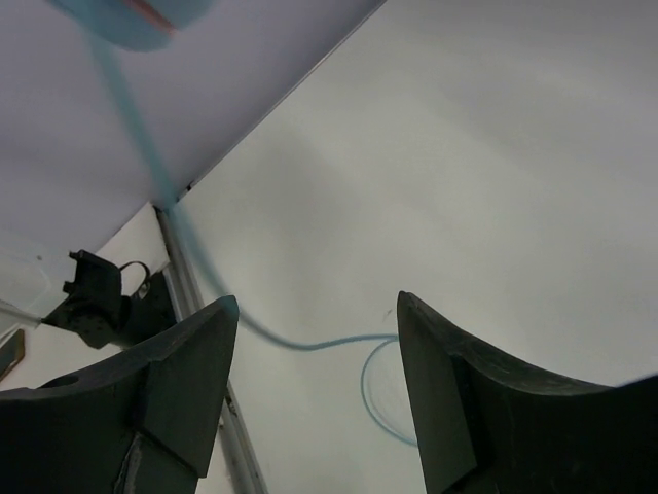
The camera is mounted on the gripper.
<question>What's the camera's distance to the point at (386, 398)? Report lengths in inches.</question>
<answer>Close to 13.6 in.</answer>
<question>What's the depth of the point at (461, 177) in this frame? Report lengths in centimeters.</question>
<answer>The point at (461, 177) sits about 40.9 cm away.</answer>
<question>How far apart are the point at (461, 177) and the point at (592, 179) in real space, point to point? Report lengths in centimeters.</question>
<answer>Estimated: 11.5 cm.</answer>
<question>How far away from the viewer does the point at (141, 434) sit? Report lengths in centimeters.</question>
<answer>Roughly 7.4 cm.</answer>
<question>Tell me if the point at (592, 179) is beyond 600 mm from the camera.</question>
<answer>Nope.</answer>
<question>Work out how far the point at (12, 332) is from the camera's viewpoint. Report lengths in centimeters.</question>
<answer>Its depth is about 79.1 cm.</answer>
